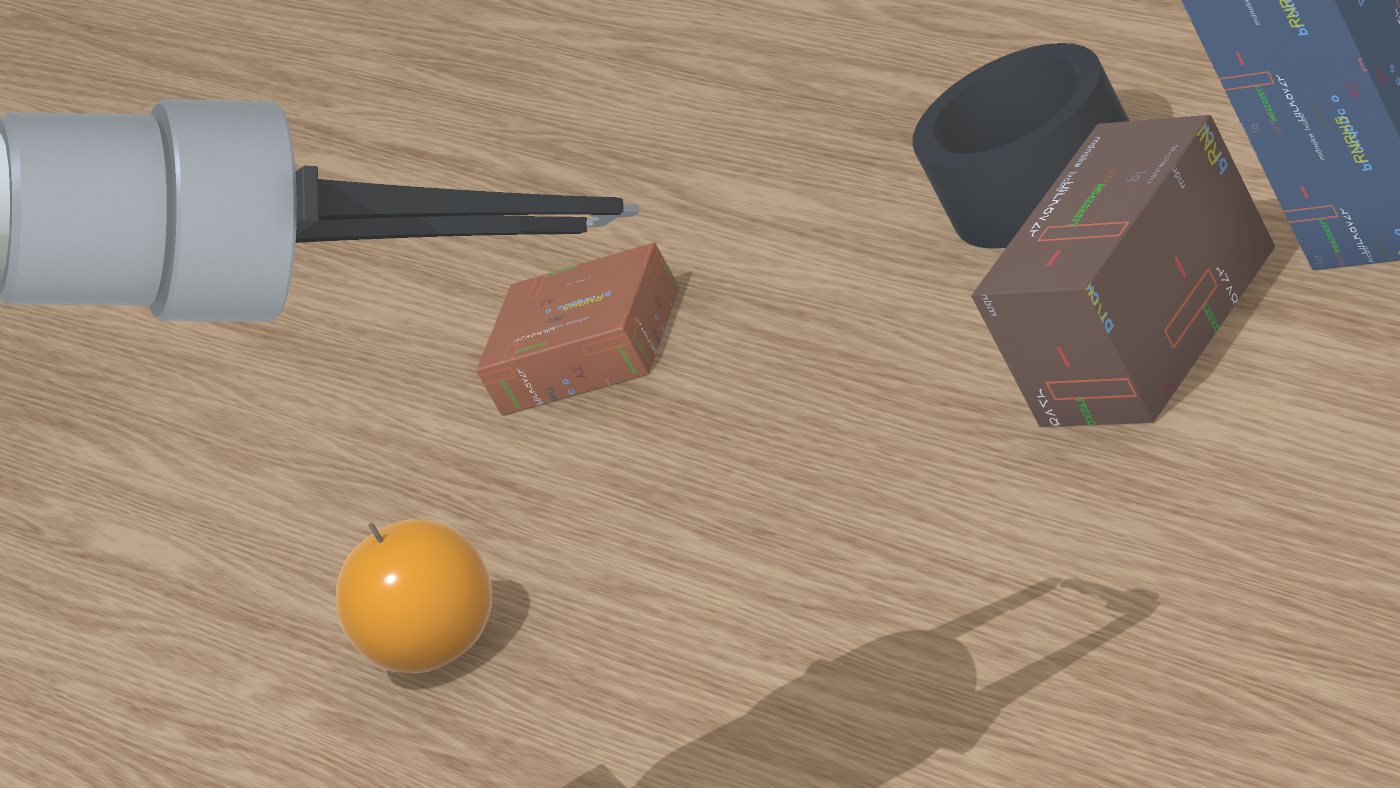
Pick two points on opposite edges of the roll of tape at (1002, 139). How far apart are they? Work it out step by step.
Physical span: about 10.2 cm
Edge pixels: (941, 203), (1090, 50)
Span in the image = sqrt((1090 - 941)^2 + (203 - 50)^2) = 214 px
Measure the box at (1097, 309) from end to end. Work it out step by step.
Physical span: about 14.7 cm
Edge pixels: (1028, 404), (1223, 140)
Span in the image = sqrt((1223 - 1028)^2 + (404 - 140)^2) = 328 px
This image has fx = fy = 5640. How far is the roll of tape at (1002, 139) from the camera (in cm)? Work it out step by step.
Depth = focal length * physical span / span in the image = 5640 * 10.2 / 214 = 268.8 cm
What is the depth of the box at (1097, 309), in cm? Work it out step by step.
Depth = focal length * physical span / span in the image = 5640 * 14.7 / 328 = 252.8 cm
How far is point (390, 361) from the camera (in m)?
2.834
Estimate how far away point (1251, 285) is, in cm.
251.3
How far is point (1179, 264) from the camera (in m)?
2.474
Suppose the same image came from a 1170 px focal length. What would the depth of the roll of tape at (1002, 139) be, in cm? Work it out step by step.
Depth = focal length * physical span / span in the image = 1170 * 10.2 / 214 = 55.8 cm
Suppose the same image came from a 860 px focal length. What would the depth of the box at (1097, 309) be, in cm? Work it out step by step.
Depth = focal length * physical span / span in the image = 860 * 14.7 / 328 = 38.5 cm
